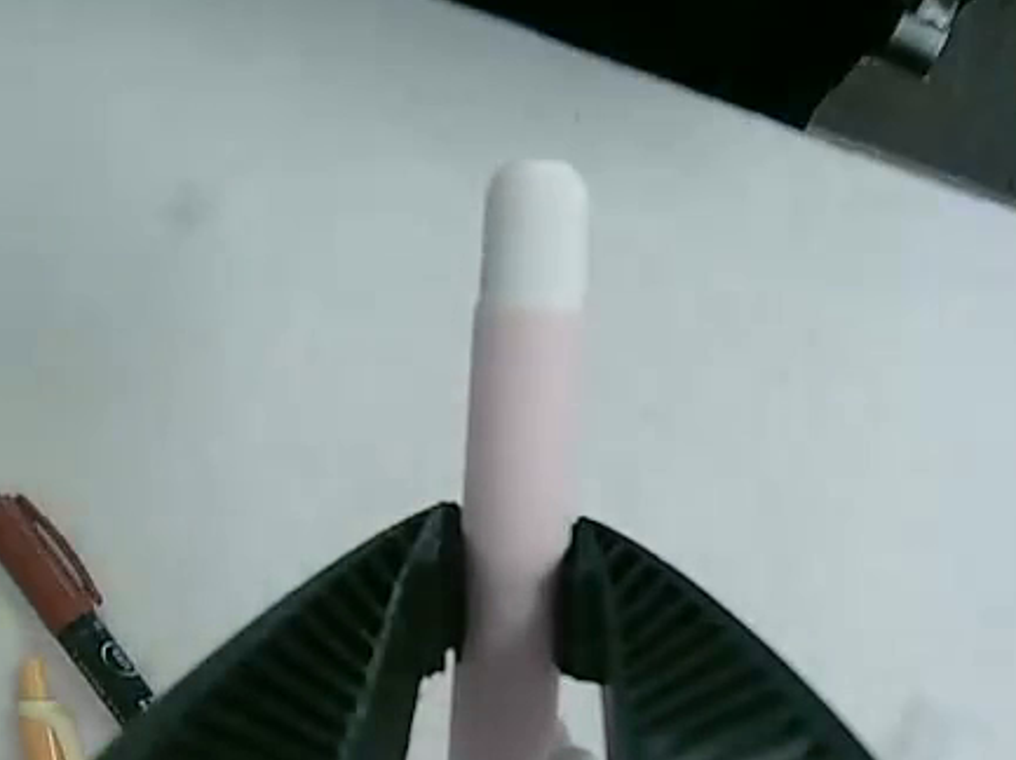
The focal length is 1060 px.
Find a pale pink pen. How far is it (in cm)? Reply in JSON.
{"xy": [526, 343], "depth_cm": 12.3}
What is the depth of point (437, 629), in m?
0.121
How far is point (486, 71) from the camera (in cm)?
35.6
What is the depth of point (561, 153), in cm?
35.2
